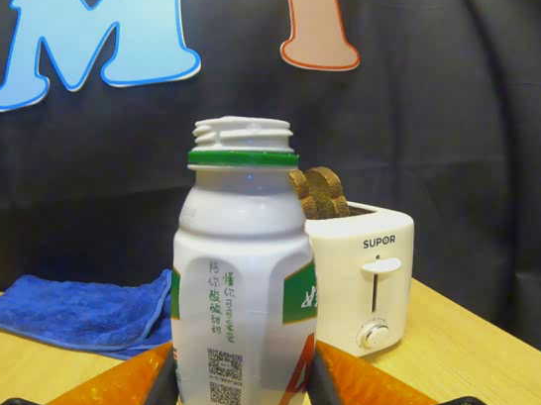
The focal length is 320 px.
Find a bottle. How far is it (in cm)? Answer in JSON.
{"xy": [244, 273], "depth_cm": 9.2}
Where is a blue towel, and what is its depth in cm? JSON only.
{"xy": [99, 318], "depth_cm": 34.6}
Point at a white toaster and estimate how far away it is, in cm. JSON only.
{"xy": [363, 242], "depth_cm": 25.1}
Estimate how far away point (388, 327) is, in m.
0.275
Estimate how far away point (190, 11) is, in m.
0.401
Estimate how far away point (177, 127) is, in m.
0.432
